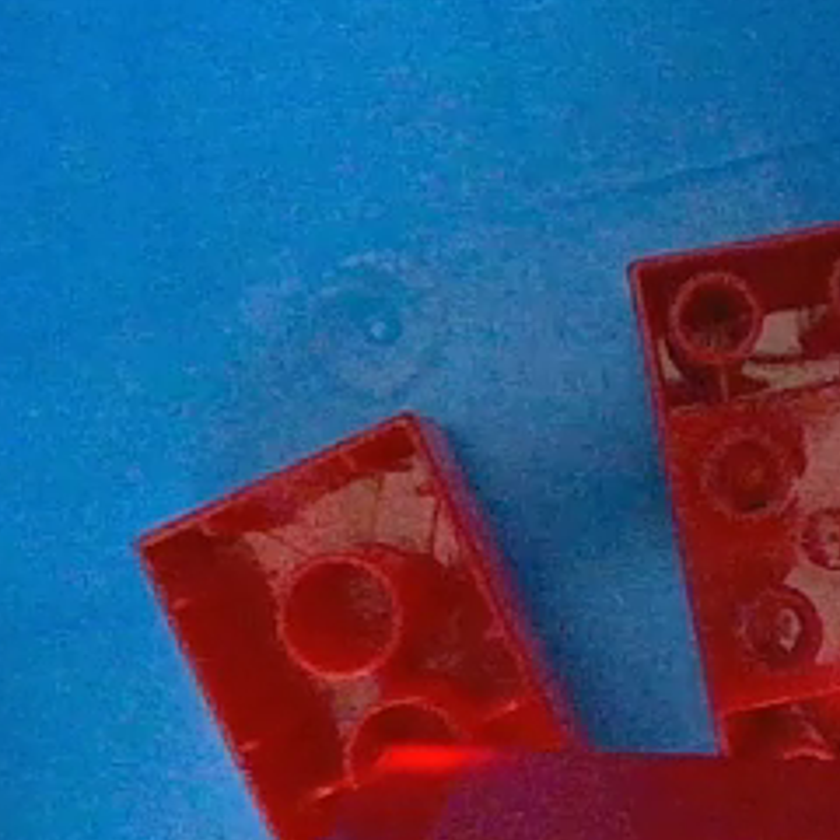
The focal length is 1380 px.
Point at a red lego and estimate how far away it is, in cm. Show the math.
Position in the image: (341, 600)
Opposite edges: (212, 706), (501, 572)
Span in pixels = √((501 - 212)² + (706 - 572)²) = 319 px
Actual span ≈ 3.2 cm
Distance = focal length · actual span / span in pixels = 1380 · 3.2 / 319 = 13.8 cm
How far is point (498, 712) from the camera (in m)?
0.134
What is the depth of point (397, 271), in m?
0.149
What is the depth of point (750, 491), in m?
0.128
